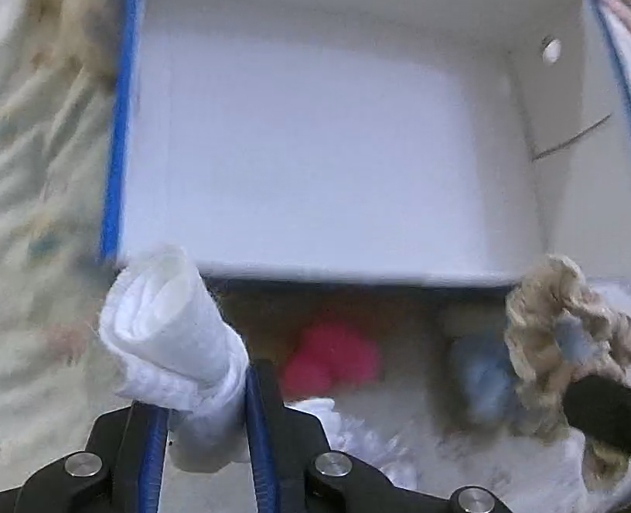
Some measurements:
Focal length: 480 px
Give me the depth of the surface at column 579, row 171.

About 33.5 centimeters.

Give me the depth of the surface at column 492, row 374.

About 27.3 centimeters.

Give me the depth of the surface at column 53, row 344.

About 22.0 centimeters.

